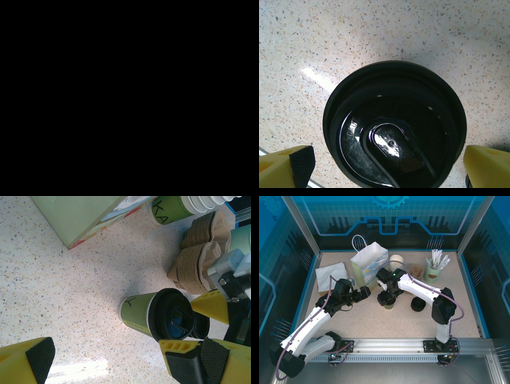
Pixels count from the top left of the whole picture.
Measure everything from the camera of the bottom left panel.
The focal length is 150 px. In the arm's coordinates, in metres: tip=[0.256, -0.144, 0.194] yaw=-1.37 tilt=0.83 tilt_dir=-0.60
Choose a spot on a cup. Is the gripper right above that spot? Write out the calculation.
Cup: pixel (135, 315)
Spot straight below the gripper: (56, 317)
Error right in the image ≈ 0.107 m
Error up in the image ≈ 0.003 m
Image right, in the arm's axes = (cos(yaw), sin(yaw)) = (cos(-1.37), sin(-1.37)) = (0.199, -0.980)
Image up, in the arm's axes = (-sin(yaw), cos(yaw)) = (0.980, 0.199)
Move = error right * image right + error up * image up = 0.107 * (0.199, -0.980) + 0.003 * (0.980, 0.199) = (0.024, -0.104) m
Target = tip + move = (0.256, -0.144) + (0.024, -0.104) = (0.280, -0.248) m
Length of the move = sqrt(0.024^2 + (-0.104)^2) = 0.107 m
Lined up (within 0.02 m)? 0.107 >= 0.02, so no
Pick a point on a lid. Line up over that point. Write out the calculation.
Lid: pixel (172, 319)
Spot straight below the gripper: (56, 317)
Error right in the image ≈ 0.129 m
Error up in the image ≈ 0.000 m
Image right, in the arm's axes = (cos(yaw), sin(yaw)) = (cos(-1.37), sin(-1.37)) = (0.199, -0.980)
Image up, in the arm's axes = (-sin(yaw), cos(yaw)) = (0.980, 0.199)
Move = error right * image right + error up * image up = 0.129 * (0.199, -0.980) + 0.000 * (0.980, 0.199) = (0.026, -0.126) m
Target = tip + move = (0.256, -0.144) + (0.026, -0.126) = (0.282, -0.270) m
Length of the move = sqrt(0.026^2 + (-0.126)^2) = 0.129 m
Lined up already (within 0.02 m)? 0.129 >= 0.02, so no
